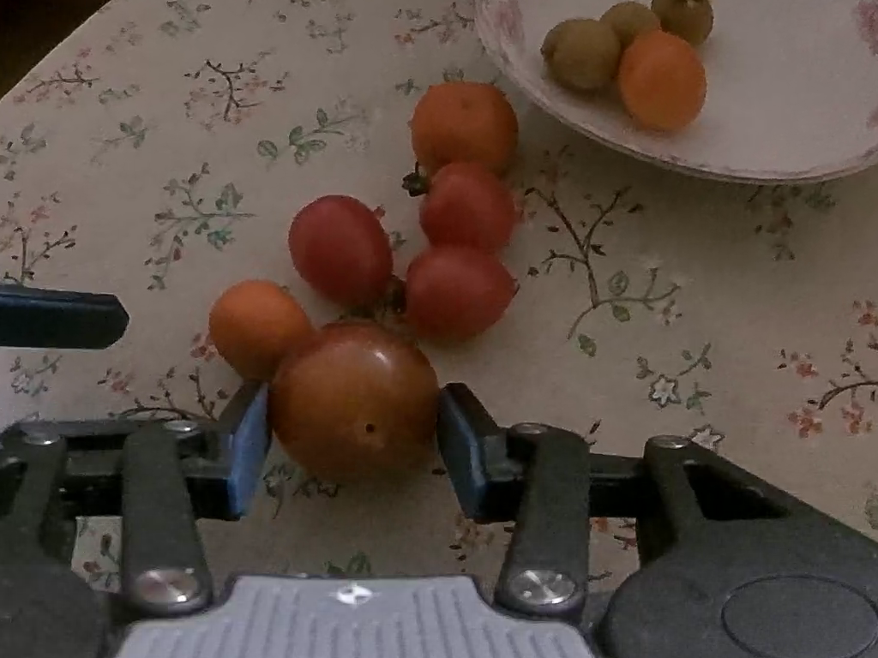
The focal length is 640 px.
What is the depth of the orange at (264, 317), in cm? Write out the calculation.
Physical size ≈ 2.7 cm
Endpoints: (223, 358), (288, 294)
Apparent size = √((288 − 223)² + (358 − 294)²) = 91 px
Distance from the camera = focal length × physical size ÷ apparent size = 640 × 2.7 ÷ 91 = 19.0 cm
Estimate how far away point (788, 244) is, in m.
0.170
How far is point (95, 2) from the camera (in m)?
0.858
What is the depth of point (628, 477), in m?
0.088
